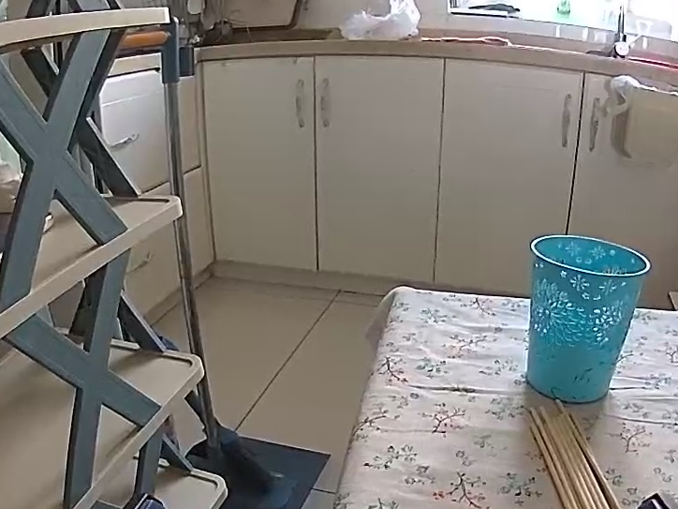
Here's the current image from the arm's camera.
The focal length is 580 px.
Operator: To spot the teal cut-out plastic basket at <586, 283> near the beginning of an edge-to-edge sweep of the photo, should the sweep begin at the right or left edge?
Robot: right
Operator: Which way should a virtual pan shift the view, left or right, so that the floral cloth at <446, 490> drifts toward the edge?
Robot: left
